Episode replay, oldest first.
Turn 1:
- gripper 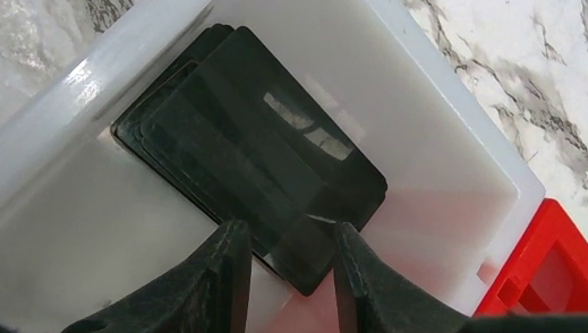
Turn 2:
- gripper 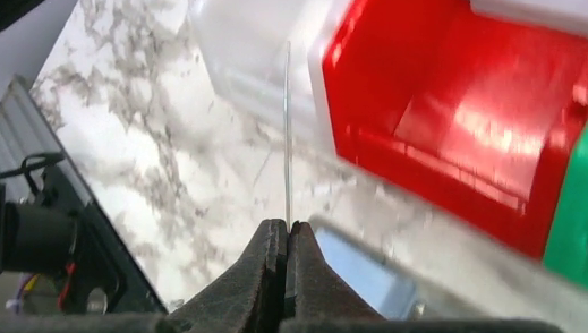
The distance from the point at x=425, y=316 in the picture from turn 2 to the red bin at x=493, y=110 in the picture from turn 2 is 117 mm.
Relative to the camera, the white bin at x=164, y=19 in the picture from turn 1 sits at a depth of 106 mm.
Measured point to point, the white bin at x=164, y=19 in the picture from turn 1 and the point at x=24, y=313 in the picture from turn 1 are 114 mm apart.
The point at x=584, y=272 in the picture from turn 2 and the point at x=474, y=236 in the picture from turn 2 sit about 69 mm from each other.
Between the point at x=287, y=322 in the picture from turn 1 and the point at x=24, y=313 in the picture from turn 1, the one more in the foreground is the point at x=24, y=313 in the picture from turn 1.
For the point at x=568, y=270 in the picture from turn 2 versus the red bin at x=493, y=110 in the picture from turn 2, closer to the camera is the point at x=568, y=270 in the picture from turn 2.
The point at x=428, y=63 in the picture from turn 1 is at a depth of 134 mm.
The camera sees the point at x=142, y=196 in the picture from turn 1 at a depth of 177 mm.
